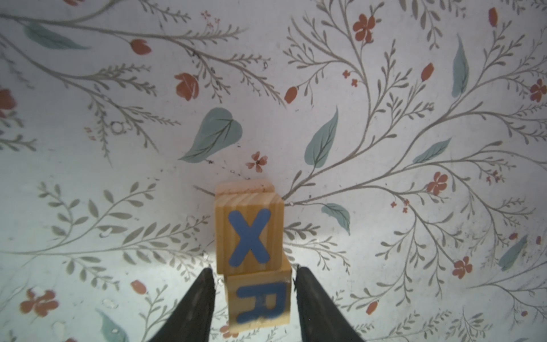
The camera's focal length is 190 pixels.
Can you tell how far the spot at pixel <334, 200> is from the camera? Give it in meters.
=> ~0.119m
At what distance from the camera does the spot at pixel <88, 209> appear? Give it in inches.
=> ~3.8in
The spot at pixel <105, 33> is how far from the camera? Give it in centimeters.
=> ~8.4cm
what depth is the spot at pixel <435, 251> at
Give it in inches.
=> ~5.6in
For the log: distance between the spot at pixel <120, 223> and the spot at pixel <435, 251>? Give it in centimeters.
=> ~20.9cm
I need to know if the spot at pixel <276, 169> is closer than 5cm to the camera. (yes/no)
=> no
